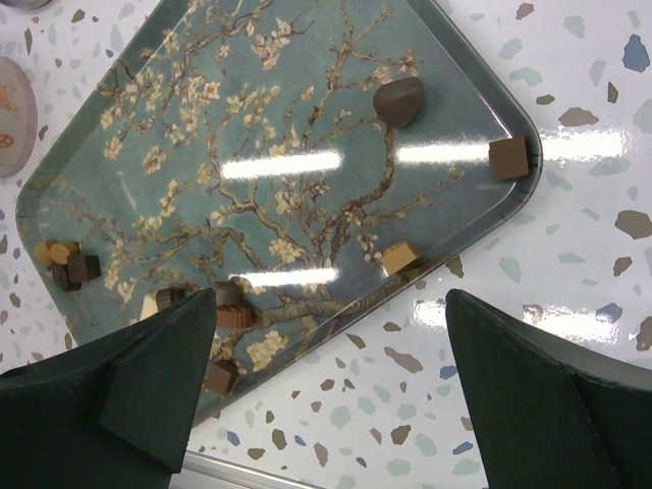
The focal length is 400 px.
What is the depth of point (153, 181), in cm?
36.6
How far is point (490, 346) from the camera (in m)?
0.106
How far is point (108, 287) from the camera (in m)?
0.403
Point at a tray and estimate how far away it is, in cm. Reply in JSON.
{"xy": [229, 153], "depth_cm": 33.2}
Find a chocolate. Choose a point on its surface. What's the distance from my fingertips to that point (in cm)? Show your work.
Where the fingertips would meet: at (330, 299), depth ≈ 14.9 cm
Chocolate: at (399, 99), depth ≈ 25.4 cm
Forward = object depth - fingertip depth = 25.4 - 14.9 = 10.5 cm
Right of the fingertips ≈ 4.3 cm
Down from the fingertips ≈ -11.4 cm
Distance = √(forward² + right² + down²) = √(10.5² + 4.3² + (-11.4)²) = 16.1 cm
